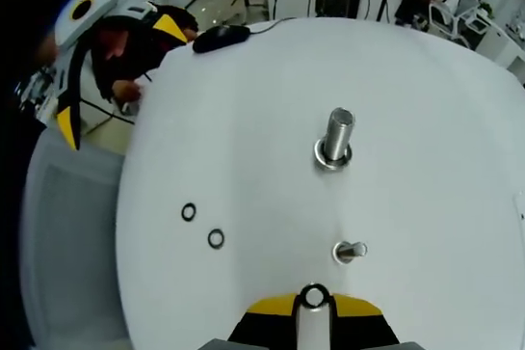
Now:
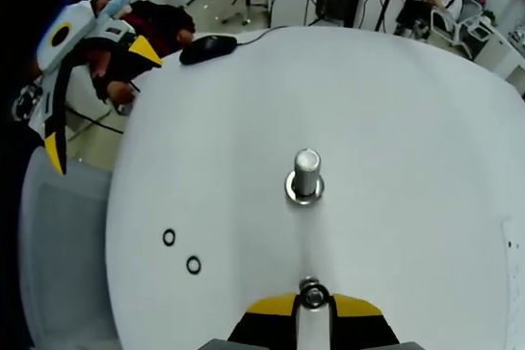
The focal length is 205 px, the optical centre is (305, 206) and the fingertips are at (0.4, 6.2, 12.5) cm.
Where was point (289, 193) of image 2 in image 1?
[318, 157]
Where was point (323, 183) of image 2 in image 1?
[350, 152]
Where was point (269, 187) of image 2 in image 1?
[293, 156]
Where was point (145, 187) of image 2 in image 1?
[162, 164]
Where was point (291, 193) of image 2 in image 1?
[320, 157]
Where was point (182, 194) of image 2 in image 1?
[202, 167]
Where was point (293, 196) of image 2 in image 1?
[322, 160]
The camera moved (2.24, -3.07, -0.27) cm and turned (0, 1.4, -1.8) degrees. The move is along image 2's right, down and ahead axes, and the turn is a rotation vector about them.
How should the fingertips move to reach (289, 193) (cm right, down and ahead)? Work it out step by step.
Same point in image 1: (318, 157)
Lens distortion: small
With the camera's turn undone = (318, 157) rotated by (0, -1.4, 1.8) degrees = (315, 157)
Parallax in y = 157 − 193 = -36 px
Pixels from centre = 157 − 206 = -49 px
Depth = (focal length × move down − pixels from centre × move ahead) ÷ parallax = (205 × (-3.07) − (-49) × (-0.27)) ÷ (-36) = (-629.35 − 13.23) ÷ (-36) = -642.58 ÷ (-36) = 17.8 cm
Right of the camera = (x − centre x) × depth ÷ focal length = (289 − 305) × 17.8 ÷ 205 = -1.4 cm
Down from the camera = (y − centre y) × depth ÷ focal length = (193 − 206) × 17.8 ÷ 205 = -1.1 cm
From the fingertips = (right, down, depth) − fingertips = (-1.4, -1.1, 17.8) − (0.4, 6.2, 12.5) = (-1.8, -7.3, 5.3) cm
Between the fingers? no
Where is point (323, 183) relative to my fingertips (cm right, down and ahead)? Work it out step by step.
Same point in image 1: (350, 152)
Lens distortion: too large to triangulate
Depth ≈ 18.6 cm
Right of the camera = (x − centre x) × depth ÷ focal length = (323 − 305) × 18.6 ÷ 205 = 1.6 cm
Down from the camera = (y − centre y) × depth ÷ focal length = (183 − 206) × 18.6 ÷ 205 = -2.1 cm
From the fingertips = (right, down, depth) − fingertips = (1.6, -2.1, 18.6) − (0.4, 6.2, 12.5) = (1.2, -8.3, 6.1) cm
Between the fingers? no
